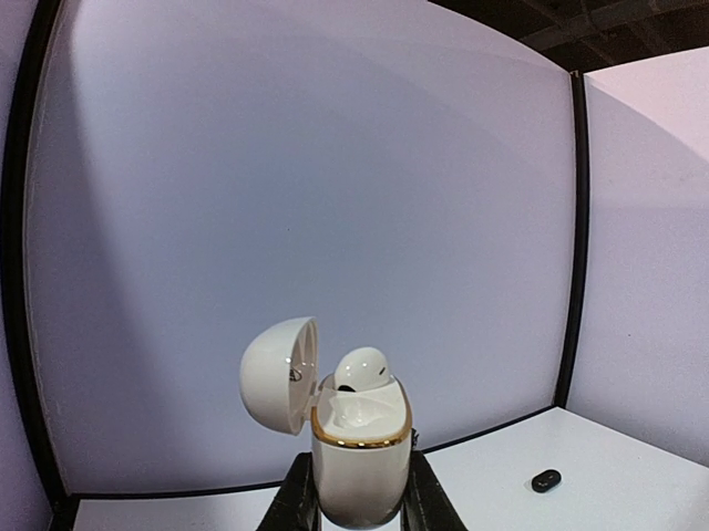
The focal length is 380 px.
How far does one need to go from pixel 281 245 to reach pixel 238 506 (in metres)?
0.435

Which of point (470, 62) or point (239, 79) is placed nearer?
point (239, 79)

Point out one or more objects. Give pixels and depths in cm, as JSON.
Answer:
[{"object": "case", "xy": [357, 470], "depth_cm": 6.9}]

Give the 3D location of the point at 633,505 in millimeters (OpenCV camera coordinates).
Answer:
(495, 410, 432)

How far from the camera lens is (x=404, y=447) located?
0.240ft

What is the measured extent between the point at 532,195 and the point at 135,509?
3.269 ft

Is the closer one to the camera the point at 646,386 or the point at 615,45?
the point at 646,386

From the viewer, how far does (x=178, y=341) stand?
534 mm

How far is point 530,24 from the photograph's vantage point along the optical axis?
214.5 centimetres

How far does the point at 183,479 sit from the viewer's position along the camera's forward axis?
0.550 m

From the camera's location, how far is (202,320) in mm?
545

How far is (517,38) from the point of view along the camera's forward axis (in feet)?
7.716

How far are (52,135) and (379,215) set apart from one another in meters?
0.554

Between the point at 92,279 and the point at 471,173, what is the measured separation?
69.4cm

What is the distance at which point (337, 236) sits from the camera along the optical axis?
613mm

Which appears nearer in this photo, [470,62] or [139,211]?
[139,211]

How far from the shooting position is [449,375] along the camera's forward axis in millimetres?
744

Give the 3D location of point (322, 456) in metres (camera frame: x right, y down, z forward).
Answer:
(-0.005, 0.039, 0.072)
